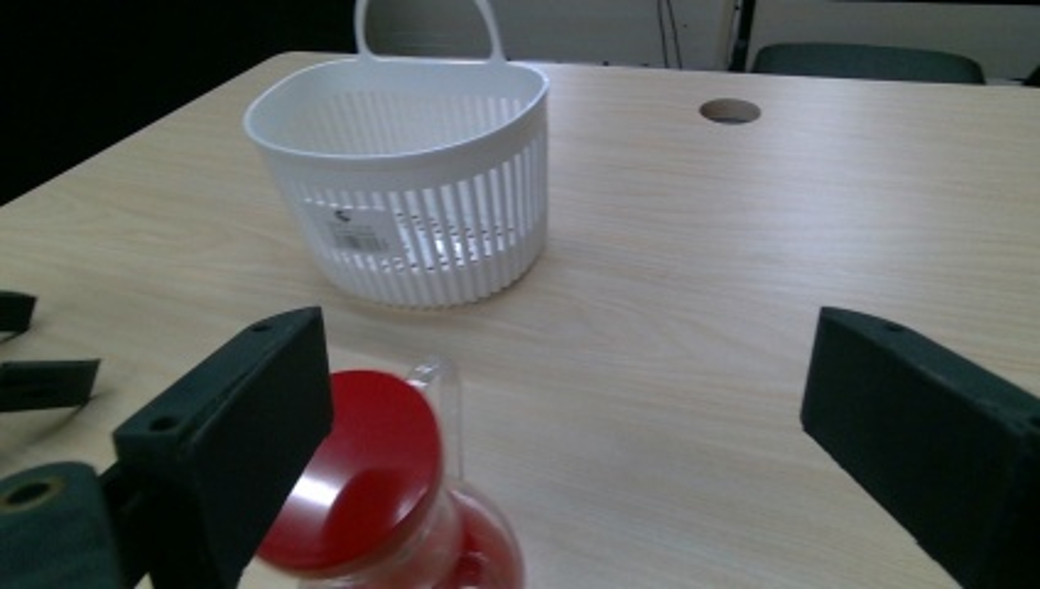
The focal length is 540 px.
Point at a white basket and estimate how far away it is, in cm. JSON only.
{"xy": [361, 126], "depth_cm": 34.6}
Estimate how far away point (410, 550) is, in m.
0.105
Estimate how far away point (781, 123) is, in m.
0.426
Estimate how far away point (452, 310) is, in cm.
30.3
